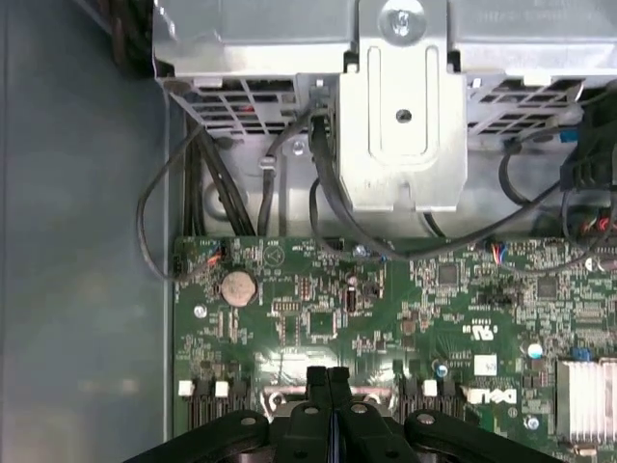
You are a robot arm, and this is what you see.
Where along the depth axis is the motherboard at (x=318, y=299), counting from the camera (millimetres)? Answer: about 226 mm
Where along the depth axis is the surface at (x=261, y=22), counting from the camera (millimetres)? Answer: about 147 mm
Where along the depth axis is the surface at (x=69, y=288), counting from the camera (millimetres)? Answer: about 135 mm
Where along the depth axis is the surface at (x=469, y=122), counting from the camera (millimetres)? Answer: about 208 mm
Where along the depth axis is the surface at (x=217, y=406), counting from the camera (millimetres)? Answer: about 223 mm
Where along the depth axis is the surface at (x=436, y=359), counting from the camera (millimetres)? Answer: about 223 mm
